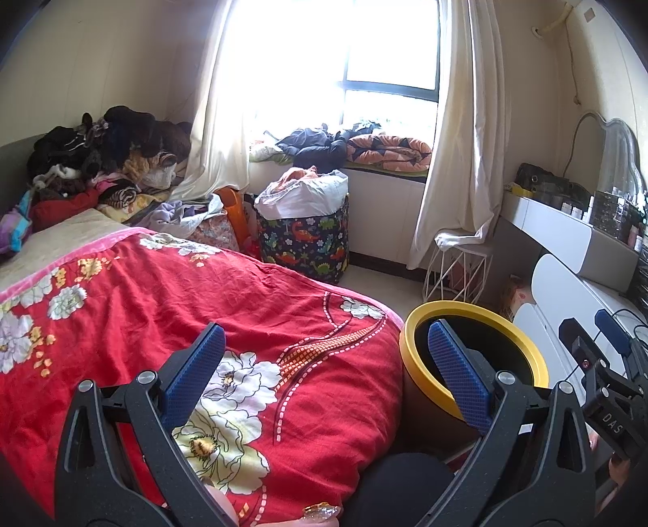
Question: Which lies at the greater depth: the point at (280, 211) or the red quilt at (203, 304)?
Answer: The point at (280, 211)

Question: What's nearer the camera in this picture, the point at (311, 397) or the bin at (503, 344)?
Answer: The point at (311, 397)

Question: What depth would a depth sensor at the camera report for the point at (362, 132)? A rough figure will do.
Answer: 1.5m

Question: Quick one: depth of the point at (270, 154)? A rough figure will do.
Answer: 1.6m

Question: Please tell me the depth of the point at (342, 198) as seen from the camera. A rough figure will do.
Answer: 1.3m

